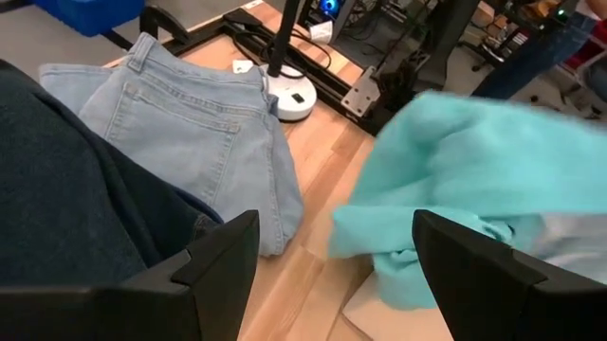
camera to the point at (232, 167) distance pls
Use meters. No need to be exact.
In camera coordinates, the point at (232, 167) has a depth of 0.42 meters.

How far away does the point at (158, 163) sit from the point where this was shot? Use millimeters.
The point at (158, 163) is at a depth of 369 millimeters.

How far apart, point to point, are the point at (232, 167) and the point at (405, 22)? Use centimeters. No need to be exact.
The point at (232, 167) and the point at (405, 22) are 316 centimeters apart.

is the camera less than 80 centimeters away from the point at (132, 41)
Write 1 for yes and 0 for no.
0

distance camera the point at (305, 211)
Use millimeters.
In camera coordinates, the point at (305, 211) has a depth of 470 millimeters.

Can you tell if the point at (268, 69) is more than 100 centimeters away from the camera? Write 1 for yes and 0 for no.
0

